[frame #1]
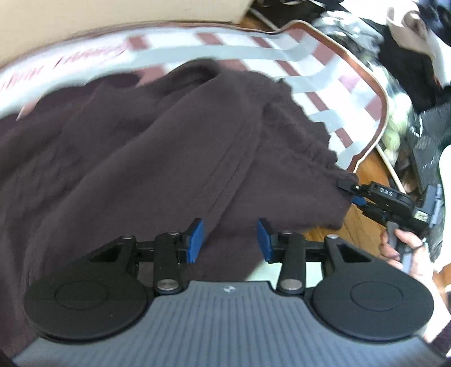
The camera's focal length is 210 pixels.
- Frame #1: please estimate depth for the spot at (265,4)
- Around 622mm.
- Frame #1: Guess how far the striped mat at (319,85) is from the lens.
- Around 601mm.
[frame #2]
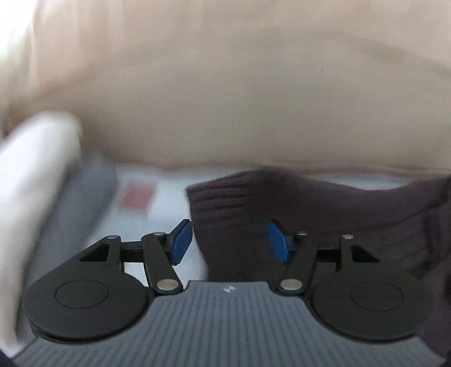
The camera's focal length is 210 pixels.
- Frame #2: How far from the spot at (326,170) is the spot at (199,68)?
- Around 271mm.
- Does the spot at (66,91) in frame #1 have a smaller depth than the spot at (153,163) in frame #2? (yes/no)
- Yes.
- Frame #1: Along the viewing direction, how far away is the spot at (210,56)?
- Around 437mm.
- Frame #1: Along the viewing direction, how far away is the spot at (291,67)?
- Around 602mm.
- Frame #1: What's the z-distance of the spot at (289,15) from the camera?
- Around 592mm.
